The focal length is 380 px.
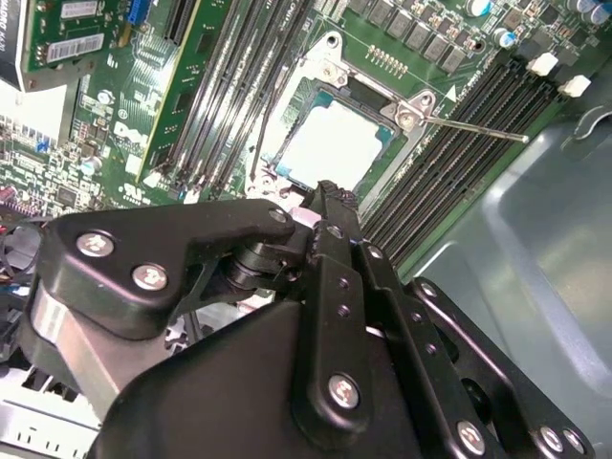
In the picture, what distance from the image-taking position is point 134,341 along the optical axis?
0.218 ft

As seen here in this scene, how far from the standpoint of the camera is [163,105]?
0.171m

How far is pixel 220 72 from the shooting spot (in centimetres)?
19.1

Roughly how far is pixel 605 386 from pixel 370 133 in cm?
14.3

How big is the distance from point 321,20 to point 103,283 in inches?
6.35

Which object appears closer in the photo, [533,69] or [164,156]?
[533,69]

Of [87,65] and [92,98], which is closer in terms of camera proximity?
[87,65]

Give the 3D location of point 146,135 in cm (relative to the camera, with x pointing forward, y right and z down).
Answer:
(21.5, -9.0, -5.3)

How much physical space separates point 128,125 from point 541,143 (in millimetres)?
226

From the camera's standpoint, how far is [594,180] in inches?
6.42

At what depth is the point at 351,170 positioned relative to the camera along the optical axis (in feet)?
0.691

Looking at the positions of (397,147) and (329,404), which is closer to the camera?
(329,404)

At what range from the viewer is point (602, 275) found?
0.466 feet

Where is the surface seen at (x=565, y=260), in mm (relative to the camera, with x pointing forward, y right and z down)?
(159, 111, 14)

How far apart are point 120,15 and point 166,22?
0.063 feet

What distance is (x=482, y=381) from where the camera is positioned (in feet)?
0.321

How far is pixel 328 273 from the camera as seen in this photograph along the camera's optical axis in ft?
0.305
